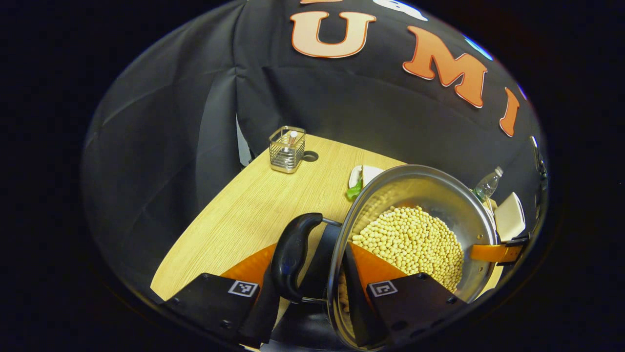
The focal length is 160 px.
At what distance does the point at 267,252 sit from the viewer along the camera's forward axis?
110 mm

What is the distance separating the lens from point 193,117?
42.7 centimetres

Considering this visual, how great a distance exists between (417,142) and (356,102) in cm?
27.6

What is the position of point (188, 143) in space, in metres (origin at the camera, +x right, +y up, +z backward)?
(-0.484, 0.148, -0.446)

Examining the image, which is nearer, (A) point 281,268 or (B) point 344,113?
(A) point 281,268

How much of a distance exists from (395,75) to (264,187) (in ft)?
1.81

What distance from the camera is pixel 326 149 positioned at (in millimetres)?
492

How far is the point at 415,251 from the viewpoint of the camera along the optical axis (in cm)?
13.8

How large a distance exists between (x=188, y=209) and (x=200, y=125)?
40.8 centimetres

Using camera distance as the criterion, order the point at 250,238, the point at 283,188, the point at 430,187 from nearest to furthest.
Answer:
1. the point at 430,187
2. the point at 250,238
3. the point at 283,188

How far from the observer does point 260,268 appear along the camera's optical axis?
8.7 centimetres

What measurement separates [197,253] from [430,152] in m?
0.78

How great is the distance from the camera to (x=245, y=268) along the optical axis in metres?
0.08

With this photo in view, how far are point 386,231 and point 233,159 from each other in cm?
68.1

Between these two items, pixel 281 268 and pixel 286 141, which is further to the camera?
pixel 286 141

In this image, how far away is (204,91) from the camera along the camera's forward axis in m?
0.41

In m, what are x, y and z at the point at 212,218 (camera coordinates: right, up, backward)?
(-0.206, -0.096, -0.262)

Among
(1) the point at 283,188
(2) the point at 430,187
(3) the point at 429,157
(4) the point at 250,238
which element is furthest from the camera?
(3) the point at 429,157

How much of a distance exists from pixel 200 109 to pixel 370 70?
0.64 m

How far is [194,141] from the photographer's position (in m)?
0.47

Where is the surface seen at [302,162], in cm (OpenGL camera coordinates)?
(-2.9, 4.7, -42.6)

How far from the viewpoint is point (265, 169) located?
0.39 metres

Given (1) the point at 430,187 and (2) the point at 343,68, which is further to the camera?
(2) the point at 343,68
